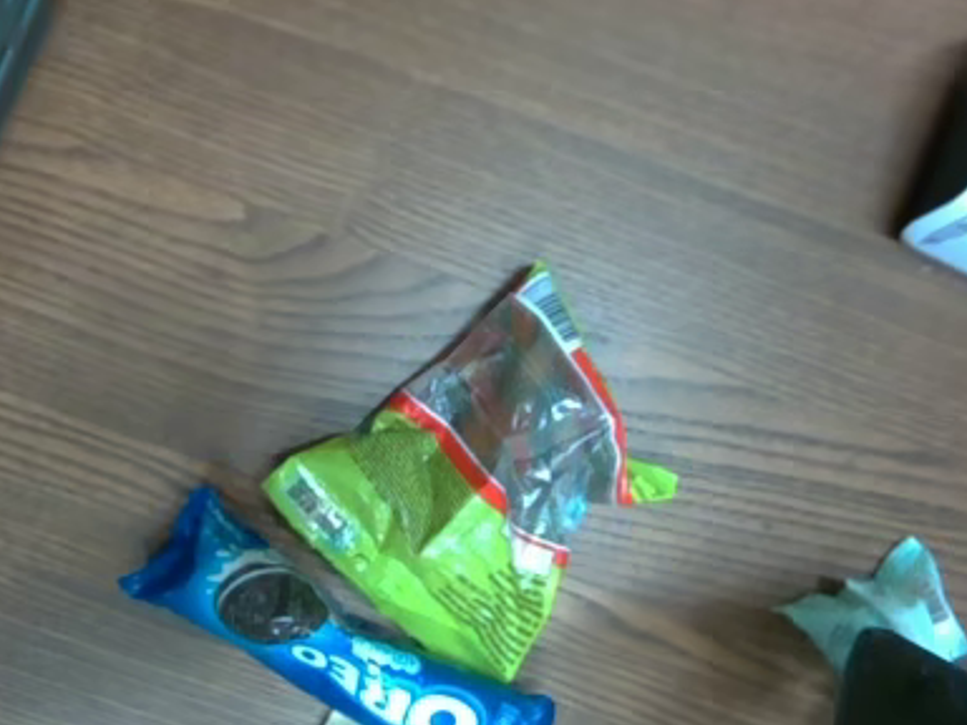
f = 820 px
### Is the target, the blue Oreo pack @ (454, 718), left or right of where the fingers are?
right

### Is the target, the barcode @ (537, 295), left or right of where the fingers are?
right

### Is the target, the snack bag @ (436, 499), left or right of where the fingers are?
right

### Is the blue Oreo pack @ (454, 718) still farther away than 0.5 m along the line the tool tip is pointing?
Nope.

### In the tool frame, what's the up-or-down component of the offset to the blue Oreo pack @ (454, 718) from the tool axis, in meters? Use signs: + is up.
-0.212

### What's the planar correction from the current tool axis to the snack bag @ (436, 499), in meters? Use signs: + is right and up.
[0.019, -0.129]

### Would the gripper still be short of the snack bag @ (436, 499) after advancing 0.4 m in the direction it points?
Nope.

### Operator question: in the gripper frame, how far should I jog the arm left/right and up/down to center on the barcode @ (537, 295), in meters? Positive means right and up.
[0.064, -0.053]

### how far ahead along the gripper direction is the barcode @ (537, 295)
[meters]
0.275

